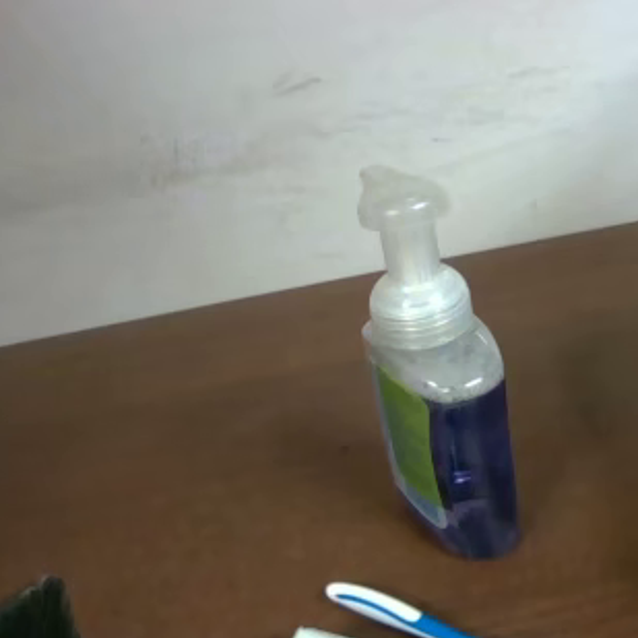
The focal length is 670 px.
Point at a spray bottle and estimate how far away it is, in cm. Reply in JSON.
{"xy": [434, 354], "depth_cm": 26.0}
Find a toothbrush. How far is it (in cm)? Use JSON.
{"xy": [360, 599], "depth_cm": 29.6}
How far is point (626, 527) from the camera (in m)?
0.319
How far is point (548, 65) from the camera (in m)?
0.546
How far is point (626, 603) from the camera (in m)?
0.283
